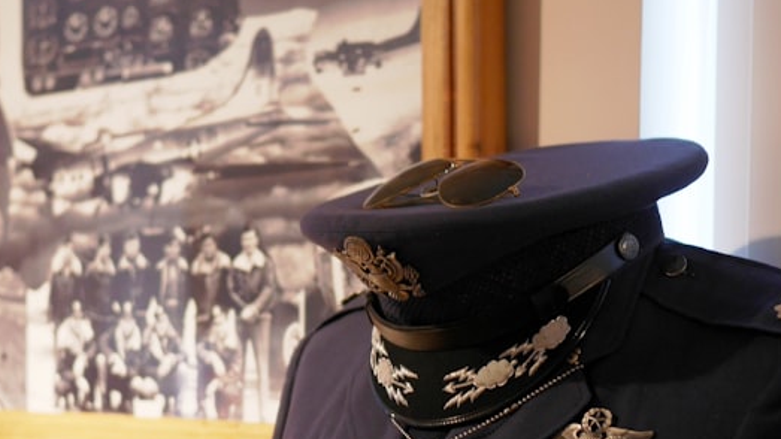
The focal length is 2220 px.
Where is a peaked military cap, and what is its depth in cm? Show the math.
Pixel: (496, 265)
Edges: (374, 336), (699, 148)
Size in the image = sqrt((699 - 374)^2 + (336 - 148)^2) = 375 px
True size: about 23.9 cm
Depth = focal length * true size / size in the image = 2220 * 23.9 / 375 = 141.5 cm
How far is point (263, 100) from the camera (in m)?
1.911
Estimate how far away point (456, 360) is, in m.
1.437
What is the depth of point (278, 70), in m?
1.900
